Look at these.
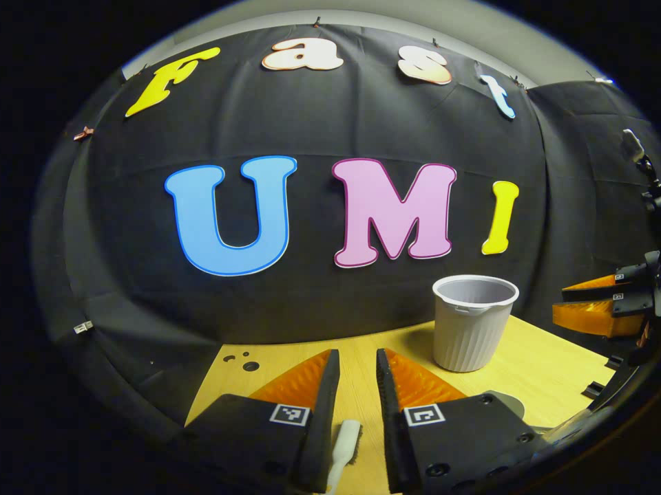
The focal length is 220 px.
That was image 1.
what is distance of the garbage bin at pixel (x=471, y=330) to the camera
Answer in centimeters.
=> 32.1
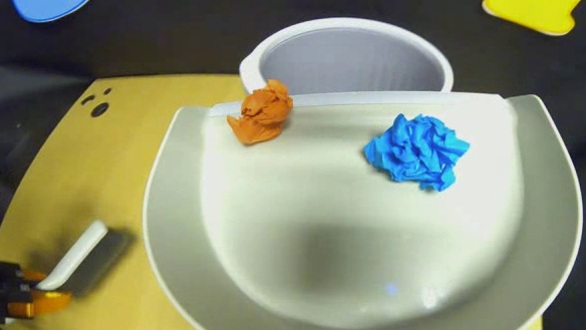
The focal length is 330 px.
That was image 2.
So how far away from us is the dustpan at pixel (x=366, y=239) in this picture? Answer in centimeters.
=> 15.3
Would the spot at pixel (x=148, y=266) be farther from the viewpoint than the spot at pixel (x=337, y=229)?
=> yes
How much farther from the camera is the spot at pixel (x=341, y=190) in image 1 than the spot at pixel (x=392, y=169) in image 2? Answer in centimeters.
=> 30.4
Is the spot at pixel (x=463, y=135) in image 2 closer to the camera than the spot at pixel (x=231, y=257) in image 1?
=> yes
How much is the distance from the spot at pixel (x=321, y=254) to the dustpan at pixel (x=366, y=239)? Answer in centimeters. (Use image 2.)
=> 2.5
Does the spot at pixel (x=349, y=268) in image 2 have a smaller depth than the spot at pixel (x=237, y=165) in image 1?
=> yes
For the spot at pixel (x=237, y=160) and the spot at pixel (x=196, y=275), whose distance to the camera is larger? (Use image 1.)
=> spot at pixel (x=196, y=275)
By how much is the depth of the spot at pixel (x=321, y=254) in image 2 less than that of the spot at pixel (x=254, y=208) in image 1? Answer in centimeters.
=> 29.1
